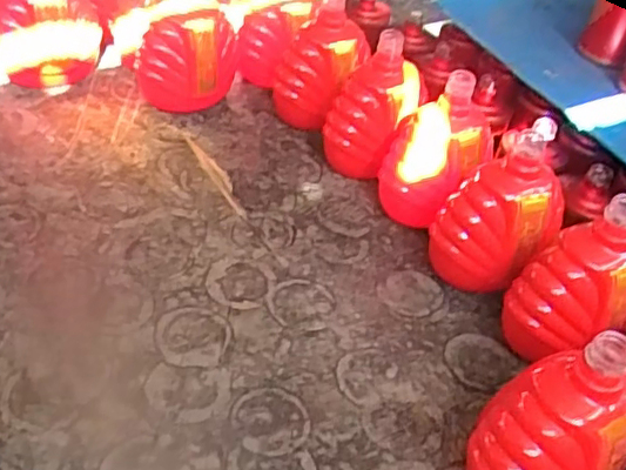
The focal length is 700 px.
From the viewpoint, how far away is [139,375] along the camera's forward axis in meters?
0.590

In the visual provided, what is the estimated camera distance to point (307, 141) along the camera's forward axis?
85.9 cm

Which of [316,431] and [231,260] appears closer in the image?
[316,431]

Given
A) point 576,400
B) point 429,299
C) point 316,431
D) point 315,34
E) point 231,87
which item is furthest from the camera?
point 231,87

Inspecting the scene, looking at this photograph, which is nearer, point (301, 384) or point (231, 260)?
point (301, 384)

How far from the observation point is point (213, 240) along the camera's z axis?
72.8cm

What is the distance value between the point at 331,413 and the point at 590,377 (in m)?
0.215

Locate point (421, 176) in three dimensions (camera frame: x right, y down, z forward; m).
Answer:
(0.109, -0.059, 0.707)

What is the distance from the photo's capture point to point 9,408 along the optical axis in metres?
0.554

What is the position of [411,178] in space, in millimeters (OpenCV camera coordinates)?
(100, -58, 710)

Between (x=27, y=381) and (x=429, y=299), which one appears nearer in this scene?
(x=27, y=381)

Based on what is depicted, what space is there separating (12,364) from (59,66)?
419 mm

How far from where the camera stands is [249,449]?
551 millimetres

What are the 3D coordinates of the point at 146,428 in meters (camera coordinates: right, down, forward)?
(-0.133, 0.154, 0.553)

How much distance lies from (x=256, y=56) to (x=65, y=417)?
0.510 m

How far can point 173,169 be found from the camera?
80.5cm

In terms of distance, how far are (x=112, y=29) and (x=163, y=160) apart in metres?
0.213

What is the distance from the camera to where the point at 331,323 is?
2.143 feet

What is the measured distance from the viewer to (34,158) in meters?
0.796

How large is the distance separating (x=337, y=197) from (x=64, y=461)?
0.402m

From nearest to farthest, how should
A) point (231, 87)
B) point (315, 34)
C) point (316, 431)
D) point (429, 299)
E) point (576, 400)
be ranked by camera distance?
point (576, 400)
point (316, 431)
point (429, 299)
point (315, 34)
point (231, 87)

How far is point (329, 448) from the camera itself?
55.8 cm

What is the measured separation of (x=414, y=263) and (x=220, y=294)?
0.201 metres
